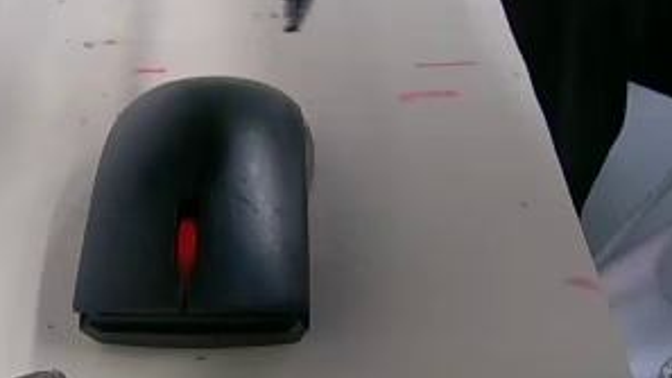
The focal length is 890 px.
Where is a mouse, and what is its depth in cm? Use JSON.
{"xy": [195, 241], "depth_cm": 21.9}
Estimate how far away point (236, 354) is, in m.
0.226
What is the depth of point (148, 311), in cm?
21.3
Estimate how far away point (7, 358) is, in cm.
22.6
